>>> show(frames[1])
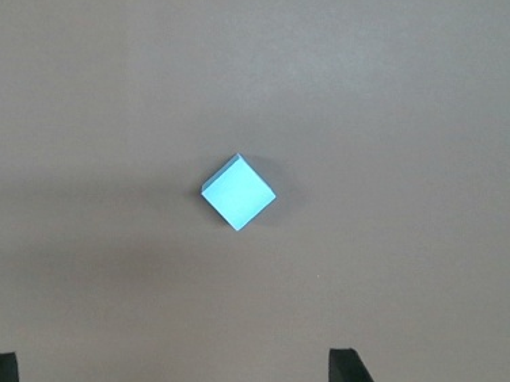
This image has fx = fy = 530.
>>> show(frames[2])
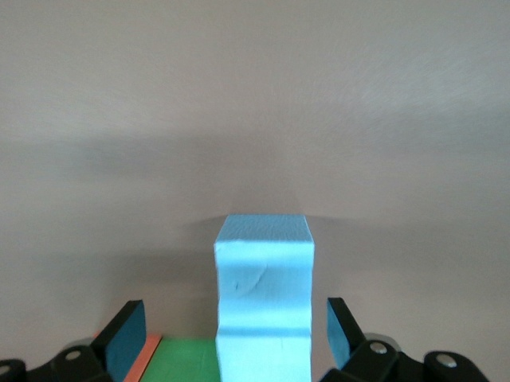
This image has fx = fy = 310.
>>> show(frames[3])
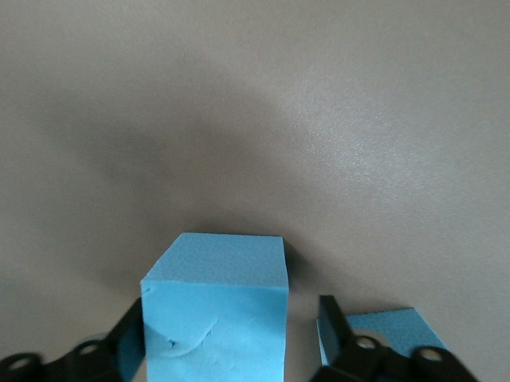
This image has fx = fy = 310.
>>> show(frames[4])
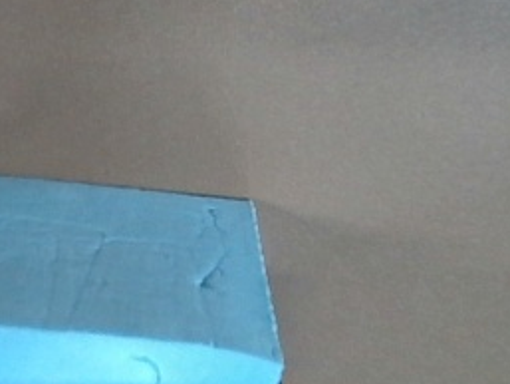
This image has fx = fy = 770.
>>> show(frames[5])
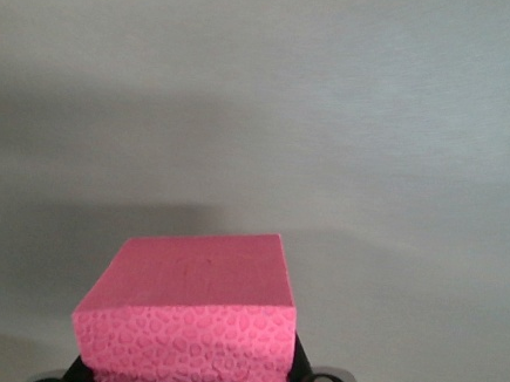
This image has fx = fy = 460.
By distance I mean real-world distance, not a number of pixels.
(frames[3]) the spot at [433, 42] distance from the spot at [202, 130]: 12.2 cm
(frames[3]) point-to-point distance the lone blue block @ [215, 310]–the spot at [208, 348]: 1.7 cm
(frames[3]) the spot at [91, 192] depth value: 17.2 cm
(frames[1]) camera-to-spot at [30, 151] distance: 62.5 cm
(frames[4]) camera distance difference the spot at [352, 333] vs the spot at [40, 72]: 3.4 cm
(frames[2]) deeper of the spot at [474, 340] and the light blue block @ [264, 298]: The spot at [474, 340]
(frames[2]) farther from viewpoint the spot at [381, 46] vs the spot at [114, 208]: The spot at [114, 208]
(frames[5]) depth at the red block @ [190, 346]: 11.7 cm
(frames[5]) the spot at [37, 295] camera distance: 23.7 cm
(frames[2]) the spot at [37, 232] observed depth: 26.3 cm
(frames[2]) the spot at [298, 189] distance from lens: 24.0 cm
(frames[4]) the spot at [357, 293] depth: 18.7 cm
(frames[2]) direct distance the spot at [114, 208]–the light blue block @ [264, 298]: 14.6 cm
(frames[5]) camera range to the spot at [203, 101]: 22.2 cm
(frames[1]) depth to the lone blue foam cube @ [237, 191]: 59.2 cm
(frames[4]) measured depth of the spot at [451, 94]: 17.1 cm
